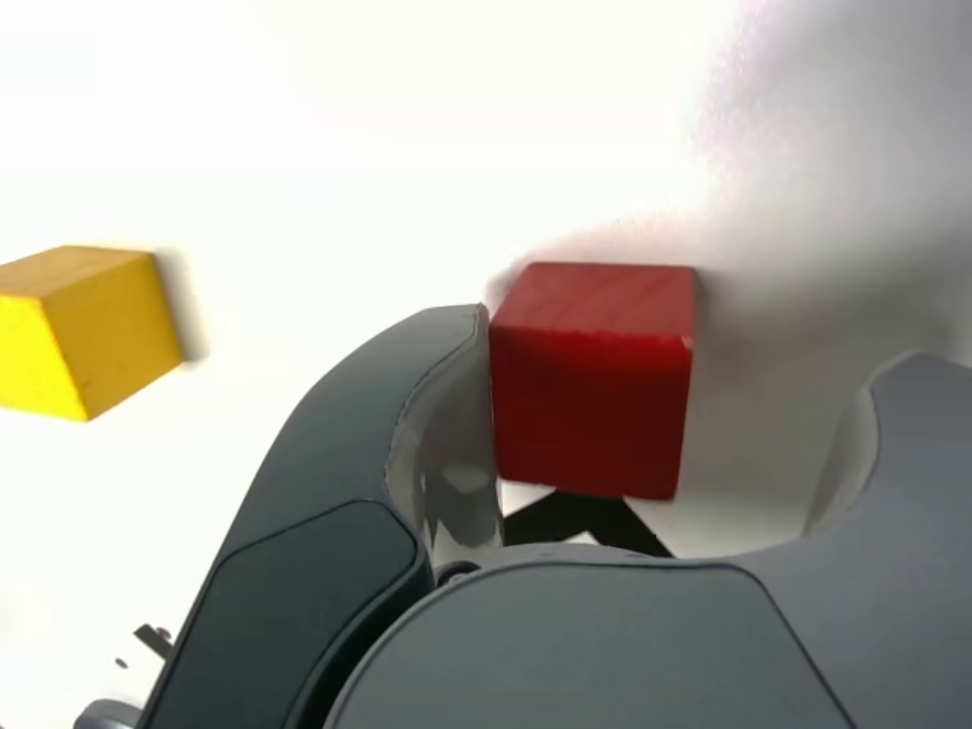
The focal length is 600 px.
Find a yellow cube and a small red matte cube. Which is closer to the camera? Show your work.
Yellow cube: pixel (85, 322), depth ≈ 17.0 cm
Small red matte cube: pixel (593, 340), depth ≈ 11.1 cm
Depths: 11.1 < 17.0
Closer to the camera: small red matte cube
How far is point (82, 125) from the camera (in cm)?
17.6
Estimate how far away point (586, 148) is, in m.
0.137
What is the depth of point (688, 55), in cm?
12.2
